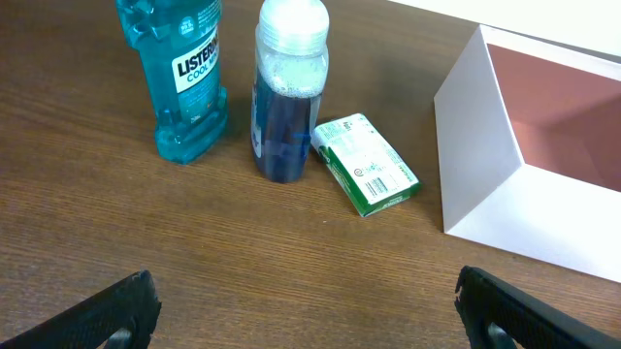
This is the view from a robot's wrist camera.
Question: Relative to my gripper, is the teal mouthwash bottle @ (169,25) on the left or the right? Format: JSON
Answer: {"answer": "left"}

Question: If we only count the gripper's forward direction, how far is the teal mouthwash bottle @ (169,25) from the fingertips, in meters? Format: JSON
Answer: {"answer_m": 0.117}

